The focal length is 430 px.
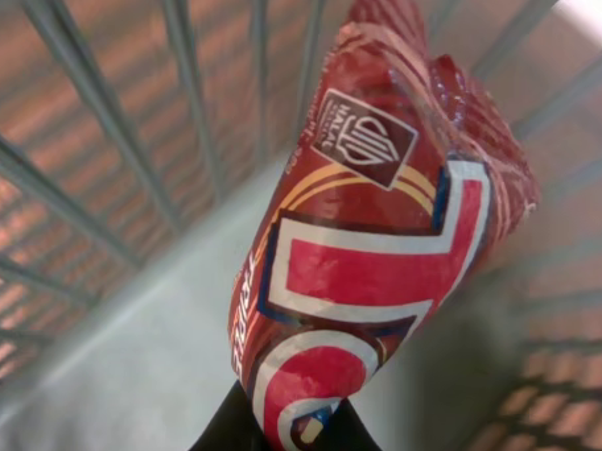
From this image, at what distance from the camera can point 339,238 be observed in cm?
6.1

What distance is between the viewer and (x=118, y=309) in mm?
286

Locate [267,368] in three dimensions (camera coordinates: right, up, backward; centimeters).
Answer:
(-0.5, -2.2, -6.4)

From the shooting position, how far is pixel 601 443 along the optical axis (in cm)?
22.0

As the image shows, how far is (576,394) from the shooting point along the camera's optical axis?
25.7cm

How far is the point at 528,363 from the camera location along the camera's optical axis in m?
0.309

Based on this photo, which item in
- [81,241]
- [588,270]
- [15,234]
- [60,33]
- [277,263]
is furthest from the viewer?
[588,270]

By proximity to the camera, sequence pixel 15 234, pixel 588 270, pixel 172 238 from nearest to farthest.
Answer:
pixel 15 234, pixel 588 270, pixel 172 238

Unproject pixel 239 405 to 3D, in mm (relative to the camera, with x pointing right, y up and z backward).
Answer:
(-11, -31, -72)

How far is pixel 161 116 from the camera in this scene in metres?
0.180

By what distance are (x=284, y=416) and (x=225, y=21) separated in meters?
0.147

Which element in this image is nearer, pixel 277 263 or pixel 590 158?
pixel 277 263

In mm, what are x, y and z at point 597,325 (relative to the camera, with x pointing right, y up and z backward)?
(174, -59, -259)

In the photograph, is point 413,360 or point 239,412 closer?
point 239,412

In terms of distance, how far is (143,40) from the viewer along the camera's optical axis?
0.141 meters

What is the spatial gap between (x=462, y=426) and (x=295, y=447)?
0.921ft

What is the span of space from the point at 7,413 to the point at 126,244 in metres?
0.141

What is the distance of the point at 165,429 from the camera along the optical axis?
0.894 feet

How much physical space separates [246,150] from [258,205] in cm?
5.5

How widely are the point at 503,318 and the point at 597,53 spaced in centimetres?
20.5

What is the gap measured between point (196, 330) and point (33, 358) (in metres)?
0.103

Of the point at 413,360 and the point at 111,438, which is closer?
the point at 111,438

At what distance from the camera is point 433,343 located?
31.1cm
